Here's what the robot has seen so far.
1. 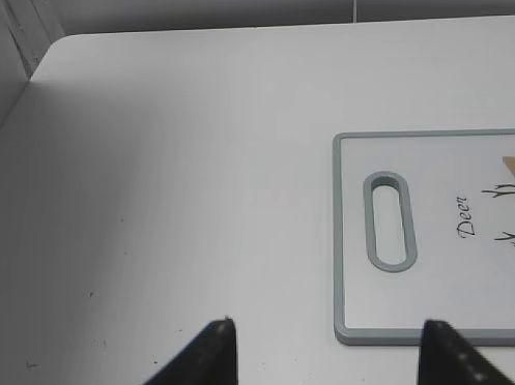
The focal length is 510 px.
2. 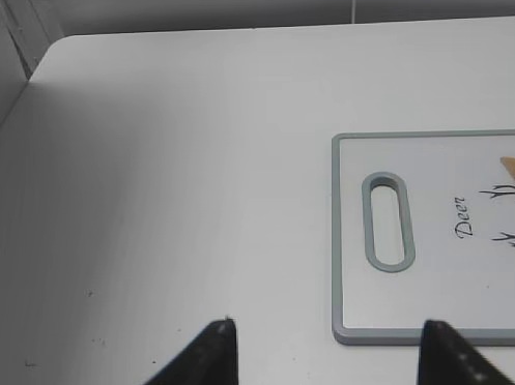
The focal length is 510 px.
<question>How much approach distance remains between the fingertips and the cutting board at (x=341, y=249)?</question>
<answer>288 millimeters</answer>
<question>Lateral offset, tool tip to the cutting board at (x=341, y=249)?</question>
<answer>right 15 millimeters</answer>
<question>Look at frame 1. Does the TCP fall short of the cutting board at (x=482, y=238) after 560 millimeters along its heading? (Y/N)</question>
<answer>N</answer>
